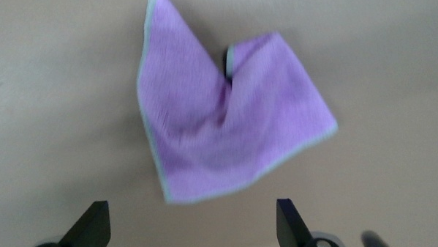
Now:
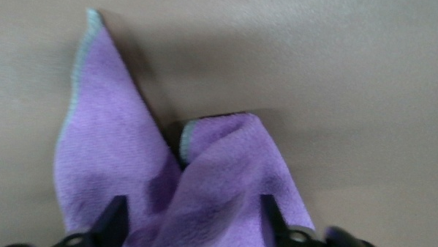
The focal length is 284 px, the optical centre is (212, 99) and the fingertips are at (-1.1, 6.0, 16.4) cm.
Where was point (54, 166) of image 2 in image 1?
[140, 93]
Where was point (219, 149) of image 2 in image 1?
[255, 59]
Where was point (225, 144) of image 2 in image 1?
[259, 55]
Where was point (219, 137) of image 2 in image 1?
[253, 51]
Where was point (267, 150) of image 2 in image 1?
[288, 57]
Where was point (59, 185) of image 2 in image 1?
[147, 105]
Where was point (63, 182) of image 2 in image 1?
[149, 103]
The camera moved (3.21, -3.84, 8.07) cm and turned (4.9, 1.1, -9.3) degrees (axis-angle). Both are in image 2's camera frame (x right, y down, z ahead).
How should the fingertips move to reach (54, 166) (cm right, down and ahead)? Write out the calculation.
Same point in image 1: (140, 93)
Lens distortion: small
Without the rotation = (140, 93) rotated by (-4.9, -1.1, 9.3) degrees = (134, 105)
Disparity in x = 134 − 54 = 80 px
Pixels from centre = 134 − 212 = -78 px
Depth = (focal length × move right − pixels from centre × move ahead) / disparity = (284 × 3.21 − (-78) × 8.07) / 80 = (911.64 − (-629.46)) / 80 = 1541.1 / 80 = 19.3 cm
Right of the camera = (x − centre x) × depth / focal length = (54 − 212) × 19.3 / 284 = -10.7 cm
Down from the camera = (y − centre y) × depth / focal length = (166 − 99) × 19.3 / 284 = 4.6 cm
From the fingertips = (right, down, depth) − fingertips = (-10.7, 4.6, 19.3) − (-1.1, 6.0, 16.4) = (-9.6, -1.4, 2.9) cm
Between the fingers? no
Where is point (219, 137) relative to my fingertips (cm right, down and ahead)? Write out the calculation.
Same point in image 1: (253, 51)
Lens distortion: small
Without the rotation = (253, 51) rotated by (-4.9, -1.1, 9.3) degrees = (252, 82)
Disparity in y = 82 − 137 = -55 px
Pixels from centre = 82 − 99 = -17 px
Depth = (focal length × move down − pixels from centre × move ahead) / disparity = (284 × (-3.84) − (-17) × 8.07) / (-55) = (-1090.56 − (-137.19)) / (-55) = -953.37 / (-55) = 17.3 cm
Right of the camera = (x − centre x) × depth / focal length = (219 − 212) × 17.3 / 284 = 0.4 cm
Down from the camera = (y − centre y) × depth / focal length = (137 − 99) × 17.3 / 284 = 2.3 cm
From the fingertips = (right, down, depth) − fingertips = (0.4, 2.3, 17.3) − (-1.1, 6.0, 16.4) = (1.5, -3.7, 0.9) cm
Between the fingers? no
